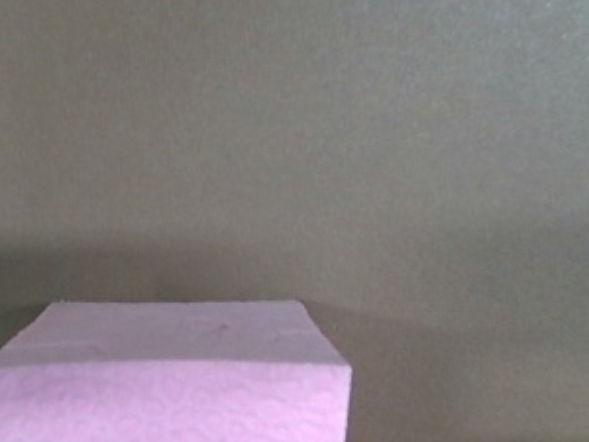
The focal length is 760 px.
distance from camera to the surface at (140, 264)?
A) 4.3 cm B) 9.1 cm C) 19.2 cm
C) 19.2 cm

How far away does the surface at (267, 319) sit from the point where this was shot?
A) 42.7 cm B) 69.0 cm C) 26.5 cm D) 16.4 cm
D) 16.4 cm

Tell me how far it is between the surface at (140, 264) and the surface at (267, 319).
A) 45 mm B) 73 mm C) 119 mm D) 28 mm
A) 45 mm

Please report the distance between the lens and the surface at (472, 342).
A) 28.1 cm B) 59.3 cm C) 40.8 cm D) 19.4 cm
D) 19.4 cm

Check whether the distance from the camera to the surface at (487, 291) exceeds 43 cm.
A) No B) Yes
A) No

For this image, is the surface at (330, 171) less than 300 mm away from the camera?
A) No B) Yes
B) Yes

